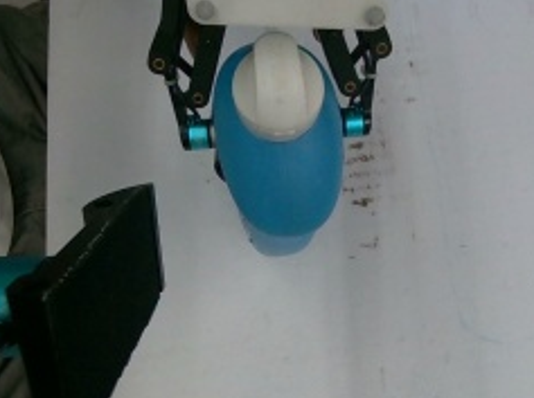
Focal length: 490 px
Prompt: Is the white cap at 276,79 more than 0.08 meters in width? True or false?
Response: False

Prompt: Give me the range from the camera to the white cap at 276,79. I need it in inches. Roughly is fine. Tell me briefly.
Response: The white cap at 276,79 appears at a camera distance of 7 inches.

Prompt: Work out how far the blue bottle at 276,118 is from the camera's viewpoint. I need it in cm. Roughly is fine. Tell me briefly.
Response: The range from the camera to the blue bottle at 276,118 is 18 centimeters.

